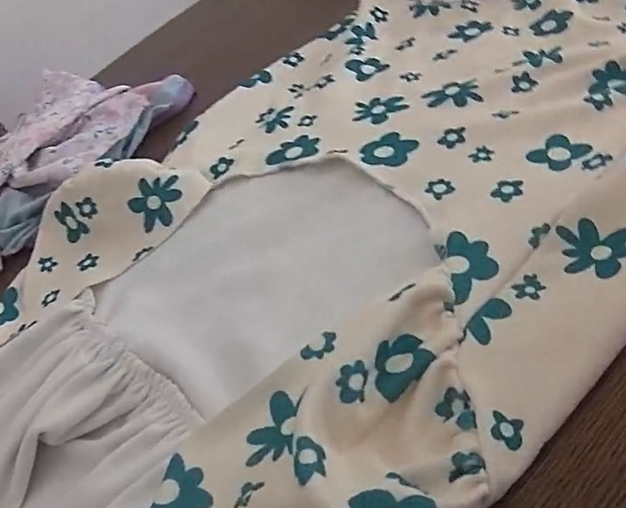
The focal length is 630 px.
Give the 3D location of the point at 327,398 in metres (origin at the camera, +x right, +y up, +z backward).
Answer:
(0.005, -0.047, -0.201)

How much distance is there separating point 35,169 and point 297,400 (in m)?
0.348

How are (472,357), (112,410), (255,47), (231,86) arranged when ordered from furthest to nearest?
(255,47), (231,86), (112,410), (472,357)

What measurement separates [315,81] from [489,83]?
12.3cm

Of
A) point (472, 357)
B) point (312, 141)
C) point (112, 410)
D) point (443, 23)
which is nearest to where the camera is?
point (472, 357)

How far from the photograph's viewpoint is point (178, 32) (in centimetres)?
70.4

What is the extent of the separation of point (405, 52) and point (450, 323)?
0.789 feet

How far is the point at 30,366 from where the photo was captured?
1.012ft

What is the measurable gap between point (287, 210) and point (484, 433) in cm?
16.9

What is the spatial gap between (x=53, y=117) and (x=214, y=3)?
32.0 cm

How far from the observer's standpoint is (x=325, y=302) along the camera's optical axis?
25.5cm

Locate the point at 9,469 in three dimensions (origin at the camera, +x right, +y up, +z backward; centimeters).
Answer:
(-13.7, -8.9, -24.6)

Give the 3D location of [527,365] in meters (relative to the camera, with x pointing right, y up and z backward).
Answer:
(0.068, -0.034, -0.191)

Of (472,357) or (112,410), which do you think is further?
(112,410)

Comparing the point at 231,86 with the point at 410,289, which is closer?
the point at 410,289

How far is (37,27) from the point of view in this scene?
68.8 centimetres

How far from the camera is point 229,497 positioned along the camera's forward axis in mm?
192

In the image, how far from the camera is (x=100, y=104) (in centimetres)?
49.3

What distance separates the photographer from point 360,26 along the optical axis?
1.387ft

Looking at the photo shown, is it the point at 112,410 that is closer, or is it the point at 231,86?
the point at 112,410

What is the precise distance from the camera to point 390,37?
1.376 ft

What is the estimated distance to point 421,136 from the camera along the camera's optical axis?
31.5 centimetres

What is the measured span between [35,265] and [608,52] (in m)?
0.352
